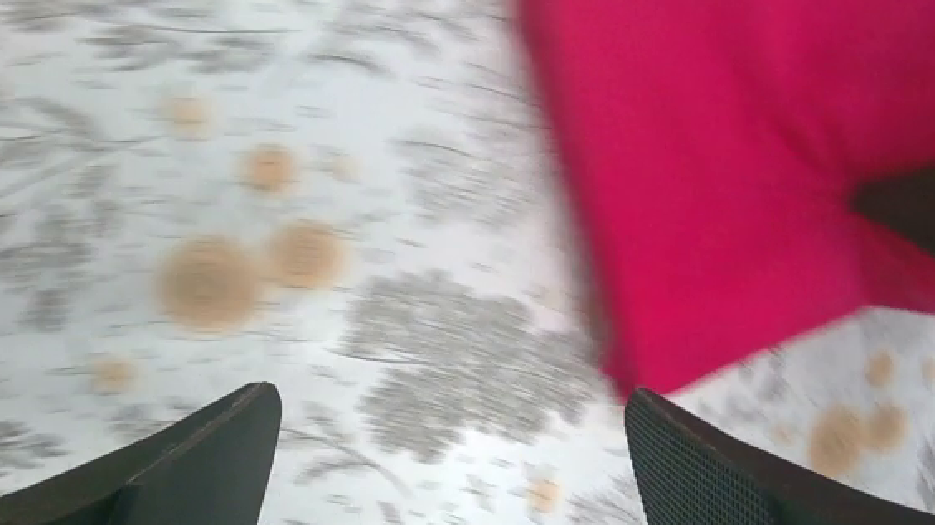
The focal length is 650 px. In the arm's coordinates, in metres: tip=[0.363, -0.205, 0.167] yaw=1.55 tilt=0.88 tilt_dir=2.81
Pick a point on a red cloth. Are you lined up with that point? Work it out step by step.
Red cloth: at (740, 67)
Where the gripper would land if it went straight down: (332, 344)
Gap right in the picture ~ 0.194 m
Gap up in the picture ~ 0.135 m
Picture right, in the arm's axes = (cos(yaw), sin(yaw)) = (cos(1.55), sin(1.55)) = (0.021, 1.000)
Picture up, in the arm's axes = (-sin(yaw), cos(yaw)) = (-1.000, 0.021)
Move = gap right * picture right + gap up * picture up = 0.194 * (0.021, 1.000) + 0.135 * (-1.000, 0.021) = (-0.131, 0.197) m
New position = tip + move = (0.363, -0.205) + (-0.131, 0.197) = (0.232, -0.008) m
Length of the move = sqrt((-0.131)**2 + 0.197**2) = 0.237 m
Lined up (within 0.02 m)? 0.237 >= 0.02, so no
